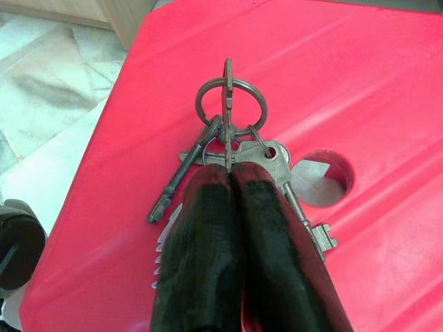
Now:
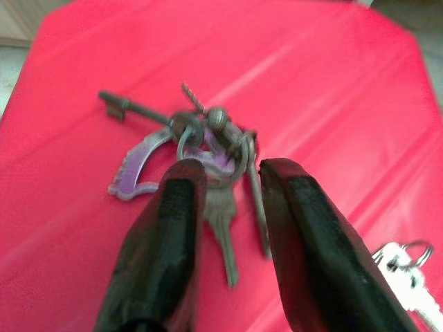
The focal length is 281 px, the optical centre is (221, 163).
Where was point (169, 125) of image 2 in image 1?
moved
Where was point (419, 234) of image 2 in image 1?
out of view
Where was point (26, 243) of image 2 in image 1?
[116, 244]
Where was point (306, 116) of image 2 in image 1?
[416, 154]
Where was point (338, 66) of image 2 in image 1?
out of view
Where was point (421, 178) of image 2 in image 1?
out of view
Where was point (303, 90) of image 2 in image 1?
[415, 123]
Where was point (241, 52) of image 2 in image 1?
[346, 70]
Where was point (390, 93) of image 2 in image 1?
out of view
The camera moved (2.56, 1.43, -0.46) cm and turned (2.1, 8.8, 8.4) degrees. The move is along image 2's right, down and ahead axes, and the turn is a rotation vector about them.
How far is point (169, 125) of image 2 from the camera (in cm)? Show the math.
Match in image 1: it moved, so can't triangulate
Depth by eye ≈ 14.4 cm
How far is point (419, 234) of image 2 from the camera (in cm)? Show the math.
Match in image 1: out of view, so can't triangulate
Depth by eye ≈ 12.9 cm
